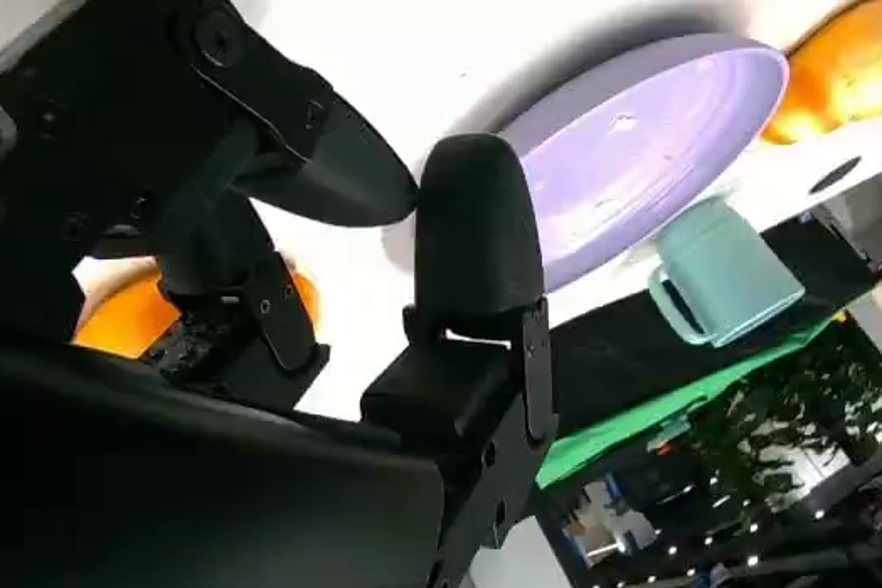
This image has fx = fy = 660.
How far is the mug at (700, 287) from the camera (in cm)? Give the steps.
Physical size ~ 9.3 cm
Opposite edges: (663, 317), (762, 238)
Size in the image = sqrt((762 - 663)**2 + (317 - 238)**2) = 127 px
Depth = focal length * physical size / size in the image = 660 * 9.3 / 127 = 48.3 cm
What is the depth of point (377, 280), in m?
0.33
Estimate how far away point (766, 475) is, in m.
3.84
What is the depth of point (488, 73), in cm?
22.4
